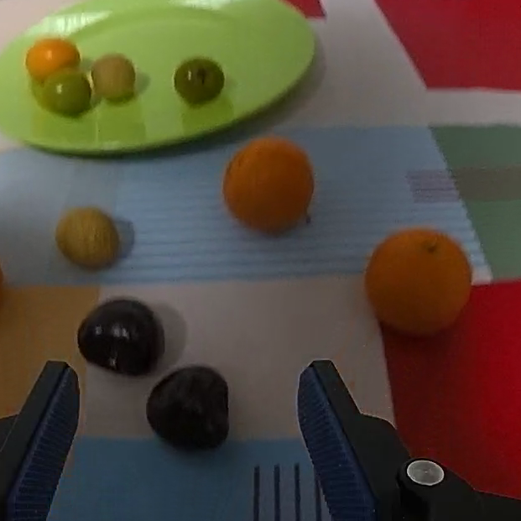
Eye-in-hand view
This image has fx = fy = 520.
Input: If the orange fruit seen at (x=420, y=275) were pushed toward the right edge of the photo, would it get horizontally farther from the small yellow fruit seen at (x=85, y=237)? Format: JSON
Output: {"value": "yes"}
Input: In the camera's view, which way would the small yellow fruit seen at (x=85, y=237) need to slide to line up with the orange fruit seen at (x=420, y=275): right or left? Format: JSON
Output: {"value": "right"}
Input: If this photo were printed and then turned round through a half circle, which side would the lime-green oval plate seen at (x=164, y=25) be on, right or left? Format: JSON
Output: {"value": "right"}
